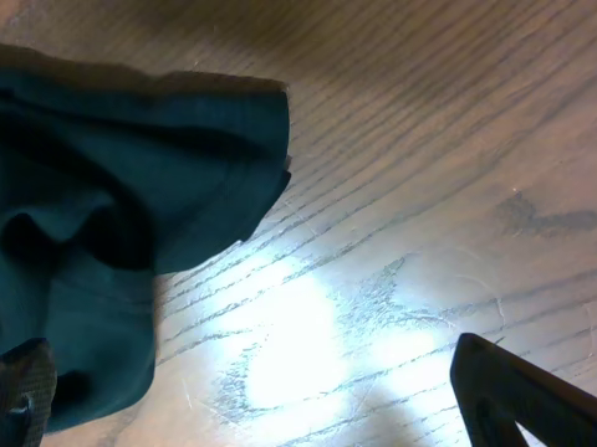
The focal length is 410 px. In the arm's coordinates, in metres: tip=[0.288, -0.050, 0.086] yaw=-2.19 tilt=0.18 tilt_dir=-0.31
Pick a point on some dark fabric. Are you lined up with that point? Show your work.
Dark fabric: at (47, 191)
Going straight down, the gripper lands at: (262, 240)
Error right in the picture: about -0.098 m
Error up in the picture: about 0.024 m
Picture right, in the arm's axes = (cos(yaw), sin(yaw)) = (cos(-2.19), sin(-2.19)) = (-0.580, -0.814)
Picture up, in the arm's axes = (-sin(yaw), cos(yaw)) = (0.814, -0.580)
Move = error right * picture right + error up * picture up = -0.098 * (-0.580, -0.814) + 0.024 * (0.814, -0.580) = (0.076, 0.066) m
Goal = tip + move = (0.288, -0.050) + (0.076, 0.066) = (0.364, 0.016) m
Length of the move = sqrt(0.076^2 + 0.066^2) = 0.101 m
Lined up (within 0.02 m)? 0.101 >= 0.02, so no
